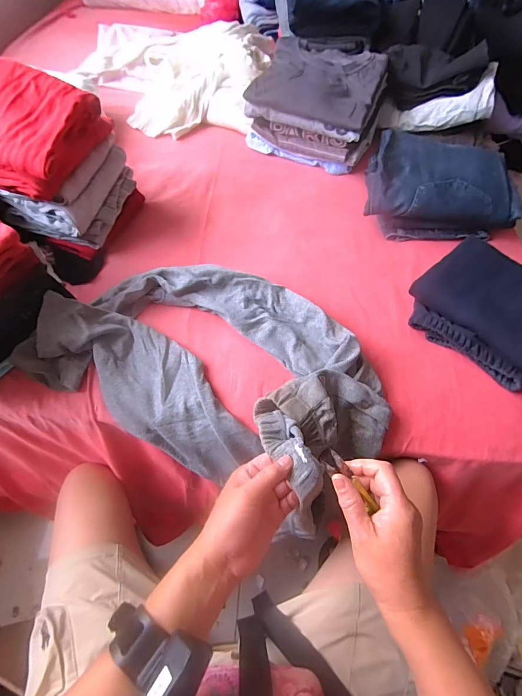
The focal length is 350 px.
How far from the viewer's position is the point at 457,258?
592 mm

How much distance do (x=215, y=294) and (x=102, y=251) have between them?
0.856 ft

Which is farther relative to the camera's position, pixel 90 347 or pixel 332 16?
pixel 332 16

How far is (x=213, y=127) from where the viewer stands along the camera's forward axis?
0.87 m

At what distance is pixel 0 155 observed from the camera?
0.50 meters

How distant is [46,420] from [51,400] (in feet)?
0.12

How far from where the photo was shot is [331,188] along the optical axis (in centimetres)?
76.6

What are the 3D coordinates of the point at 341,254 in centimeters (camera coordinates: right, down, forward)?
(15.6, -18.1, 67.7)

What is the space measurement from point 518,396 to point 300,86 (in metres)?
0.72

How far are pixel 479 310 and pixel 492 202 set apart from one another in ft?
0.89

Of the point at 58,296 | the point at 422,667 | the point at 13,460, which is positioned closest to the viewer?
the point at 422,667

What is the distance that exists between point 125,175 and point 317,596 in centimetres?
77.1

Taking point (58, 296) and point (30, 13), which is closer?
point (58, 296)

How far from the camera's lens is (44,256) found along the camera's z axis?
65.4 centimetres

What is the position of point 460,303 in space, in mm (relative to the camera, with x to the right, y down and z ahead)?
(314, -71, 550)

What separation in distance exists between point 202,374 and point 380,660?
405mm

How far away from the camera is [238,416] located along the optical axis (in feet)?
1.71

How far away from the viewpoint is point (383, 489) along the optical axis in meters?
0.33

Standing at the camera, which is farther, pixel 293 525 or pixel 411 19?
pixel 411 19

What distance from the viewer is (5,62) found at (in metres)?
0.53

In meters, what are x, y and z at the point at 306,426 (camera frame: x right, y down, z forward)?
(0.057, 0.100, 0.445)

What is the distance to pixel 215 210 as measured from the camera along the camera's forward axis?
2.400 feet

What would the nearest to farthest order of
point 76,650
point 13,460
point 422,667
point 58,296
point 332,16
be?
point 422,667 < point 76,650 < point 58,296 < point 13,460 < point 332,16
